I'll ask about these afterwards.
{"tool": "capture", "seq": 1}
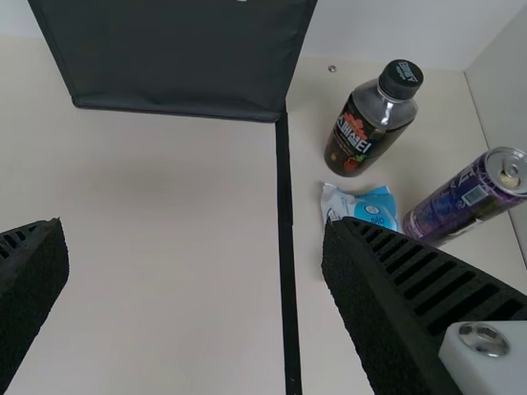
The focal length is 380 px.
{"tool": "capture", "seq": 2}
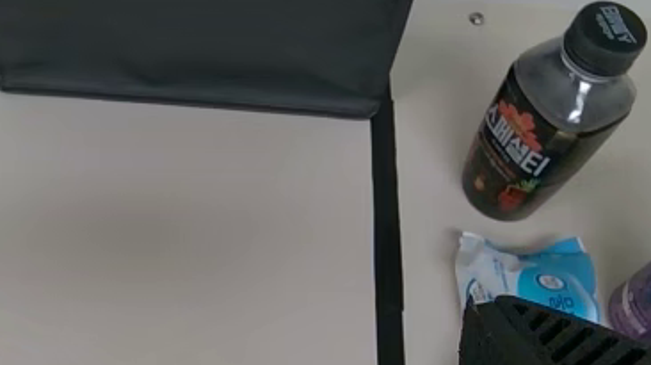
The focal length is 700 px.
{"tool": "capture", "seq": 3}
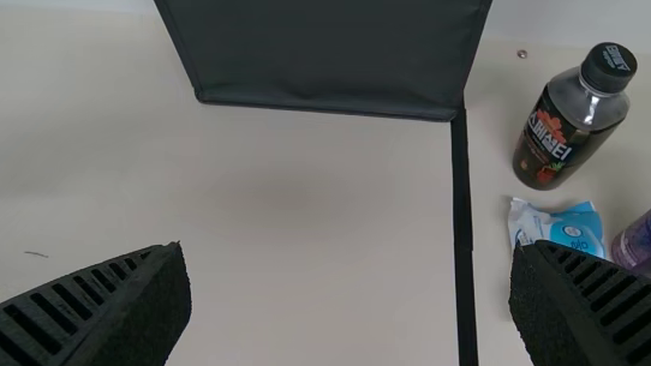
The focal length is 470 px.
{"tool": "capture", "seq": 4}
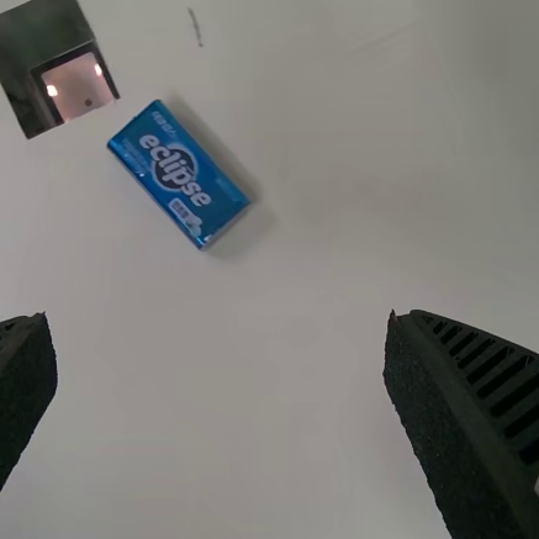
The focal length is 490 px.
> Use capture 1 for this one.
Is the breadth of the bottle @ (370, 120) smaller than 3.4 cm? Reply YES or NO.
NO.
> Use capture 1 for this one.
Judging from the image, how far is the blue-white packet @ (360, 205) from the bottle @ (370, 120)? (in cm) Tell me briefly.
~9.6 cm
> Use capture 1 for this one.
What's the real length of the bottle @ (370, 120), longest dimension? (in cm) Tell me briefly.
Around 16.5 cm long.
